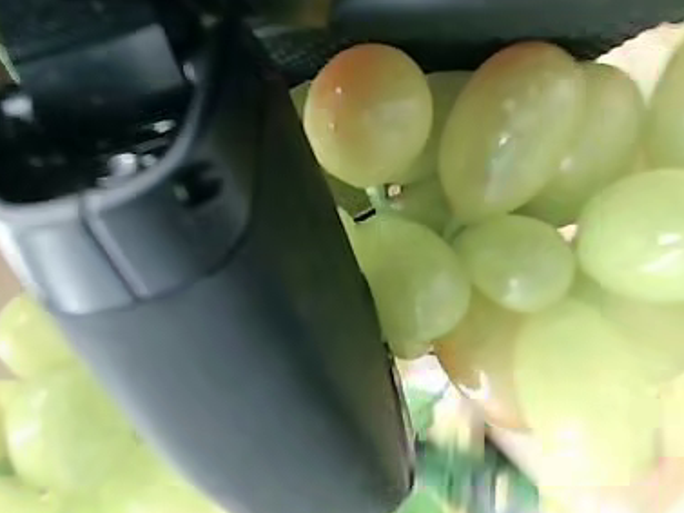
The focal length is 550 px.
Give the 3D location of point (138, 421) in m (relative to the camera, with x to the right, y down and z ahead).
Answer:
(-0.024, 0.020, 0.067)

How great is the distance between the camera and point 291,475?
2.90 inches

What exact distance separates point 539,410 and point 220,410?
0.182 feet

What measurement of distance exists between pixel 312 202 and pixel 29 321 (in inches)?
2.88

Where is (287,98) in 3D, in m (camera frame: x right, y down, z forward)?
(-0.006, -0.019, 0.063)

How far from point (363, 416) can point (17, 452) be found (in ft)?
0.19

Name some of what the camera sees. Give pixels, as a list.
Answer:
- grapes [514, 136]

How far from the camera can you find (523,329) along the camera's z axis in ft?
0.31

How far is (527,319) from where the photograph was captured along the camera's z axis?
0.10m

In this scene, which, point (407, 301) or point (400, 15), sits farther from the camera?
point (407, 301)

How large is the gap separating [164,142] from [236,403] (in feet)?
0.10

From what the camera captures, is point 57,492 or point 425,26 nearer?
point 425,26

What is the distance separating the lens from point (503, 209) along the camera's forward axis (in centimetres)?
9.1

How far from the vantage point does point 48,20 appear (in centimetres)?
5.1

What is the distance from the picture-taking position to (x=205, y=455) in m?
0.07

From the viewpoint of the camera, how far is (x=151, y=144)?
0.06m

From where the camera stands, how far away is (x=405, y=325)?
0.09 meters
